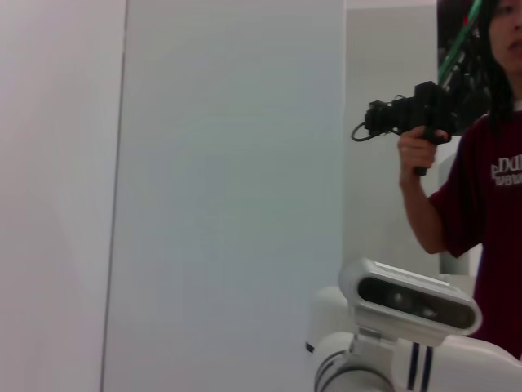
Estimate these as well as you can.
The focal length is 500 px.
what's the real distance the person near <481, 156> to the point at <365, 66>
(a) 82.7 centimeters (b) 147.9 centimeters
(a) 82.7 centimeters

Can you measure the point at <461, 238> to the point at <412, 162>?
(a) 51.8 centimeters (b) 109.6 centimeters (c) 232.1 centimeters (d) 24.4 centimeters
(d) 24.4 centimeters

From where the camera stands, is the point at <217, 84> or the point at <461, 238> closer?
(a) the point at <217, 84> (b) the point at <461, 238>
(a) the point at <217, 84>

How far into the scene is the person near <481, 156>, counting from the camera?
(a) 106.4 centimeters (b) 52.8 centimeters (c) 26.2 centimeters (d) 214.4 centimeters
(a) 106.4 centimeters

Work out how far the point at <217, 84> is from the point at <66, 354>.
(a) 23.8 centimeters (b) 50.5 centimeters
(b) 50.5 centimeters

